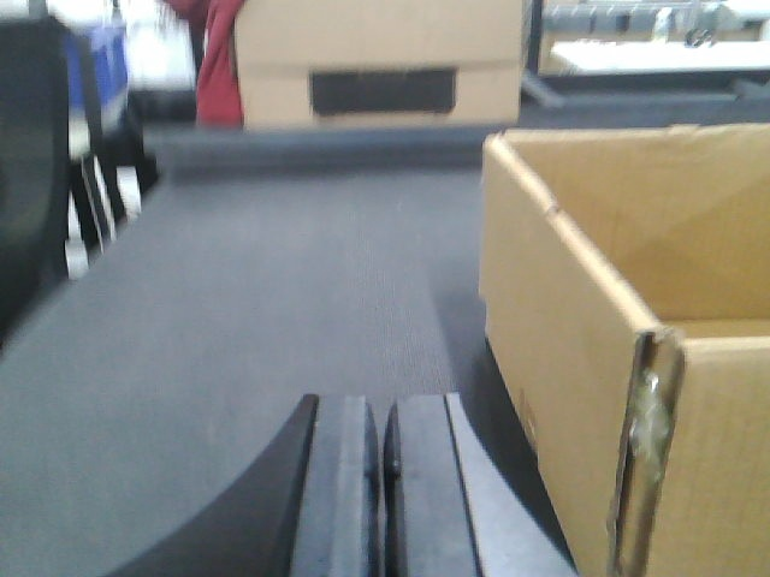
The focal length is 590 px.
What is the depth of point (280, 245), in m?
0.752
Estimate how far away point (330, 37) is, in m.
0.928
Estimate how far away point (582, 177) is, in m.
0.512
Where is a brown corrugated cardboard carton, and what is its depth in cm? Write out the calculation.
Pixel: (290, 41)
Edges: (238, 63), (520, 63)
Apparent size = 520 - 238 = 282 px
Actual size ≈ 44.9 cm
Distance from the camera = focal length * actual size / apparent size = 590 * 44.9 / 282 = 93.9 cm
